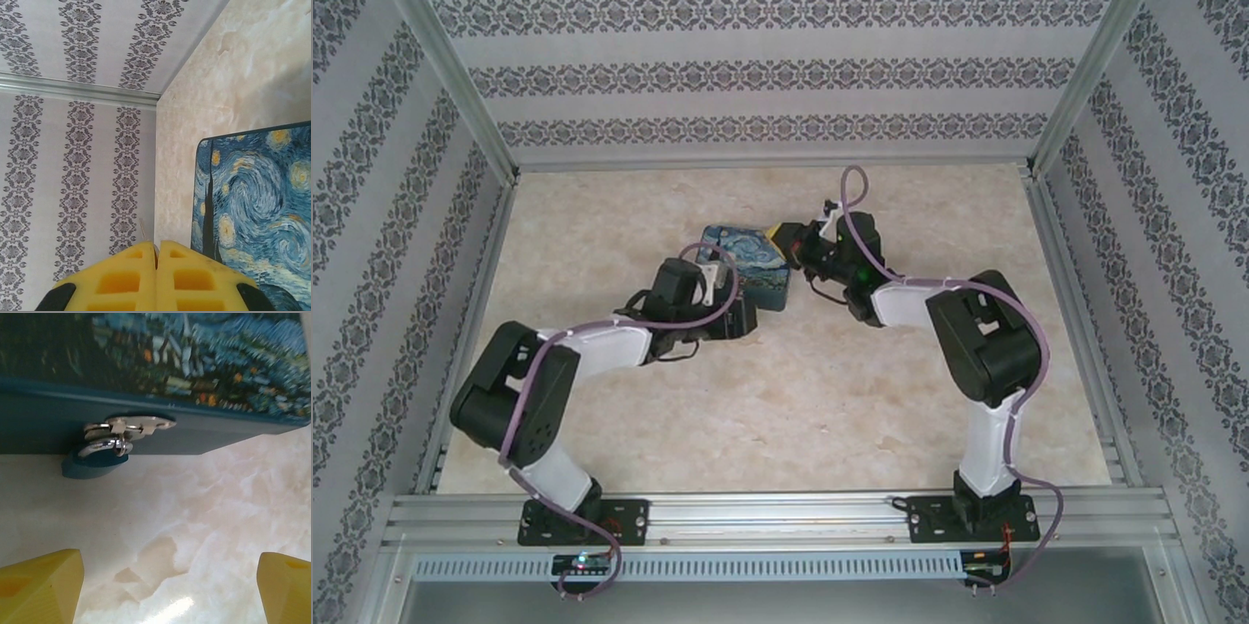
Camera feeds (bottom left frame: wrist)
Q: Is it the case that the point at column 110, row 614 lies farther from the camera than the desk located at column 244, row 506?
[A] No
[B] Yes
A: A
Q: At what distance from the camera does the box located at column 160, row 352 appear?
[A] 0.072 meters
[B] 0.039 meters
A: A
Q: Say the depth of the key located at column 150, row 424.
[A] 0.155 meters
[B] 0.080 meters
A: B
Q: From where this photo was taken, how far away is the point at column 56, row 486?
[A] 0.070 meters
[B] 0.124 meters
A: B
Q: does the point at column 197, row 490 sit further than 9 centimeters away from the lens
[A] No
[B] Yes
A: B
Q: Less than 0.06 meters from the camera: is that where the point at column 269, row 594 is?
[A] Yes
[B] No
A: B
